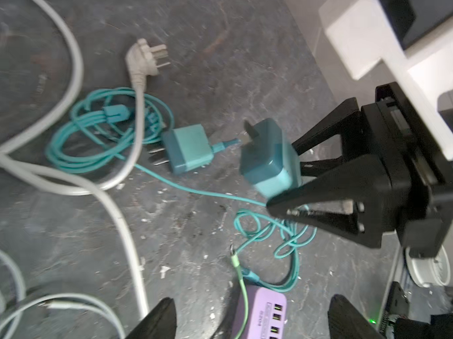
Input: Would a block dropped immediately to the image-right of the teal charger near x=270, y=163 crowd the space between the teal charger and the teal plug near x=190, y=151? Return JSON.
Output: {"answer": "no"}
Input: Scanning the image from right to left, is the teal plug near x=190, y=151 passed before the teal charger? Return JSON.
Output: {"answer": "no"}
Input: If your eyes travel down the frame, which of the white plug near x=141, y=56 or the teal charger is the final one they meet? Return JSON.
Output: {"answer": "the teal charger"}
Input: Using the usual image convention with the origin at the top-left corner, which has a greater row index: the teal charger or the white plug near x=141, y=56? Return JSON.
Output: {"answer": "the teal charger"}
